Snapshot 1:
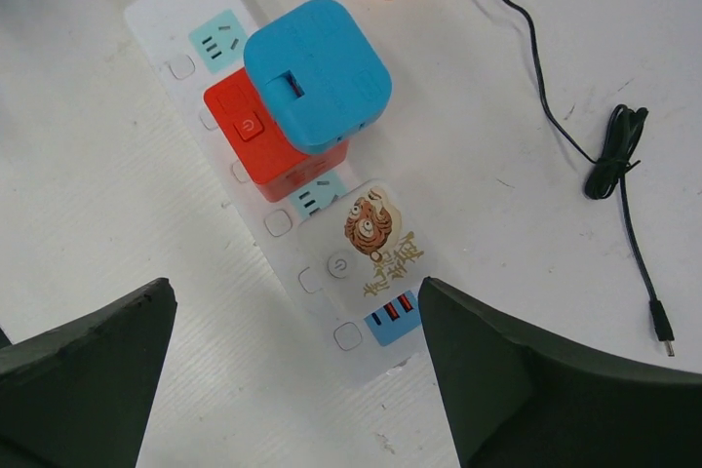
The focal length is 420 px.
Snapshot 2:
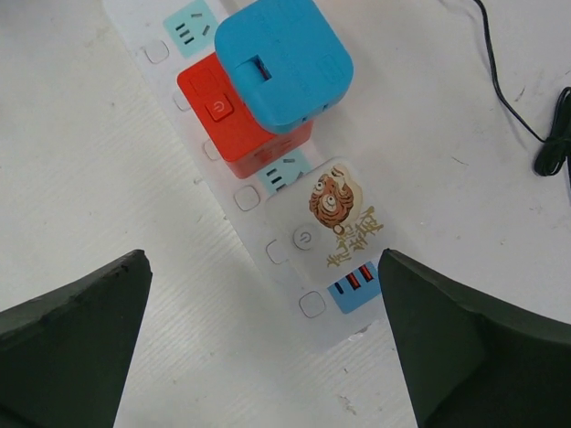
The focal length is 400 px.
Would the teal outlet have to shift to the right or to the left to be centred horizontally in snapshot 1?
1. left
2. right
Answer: 2
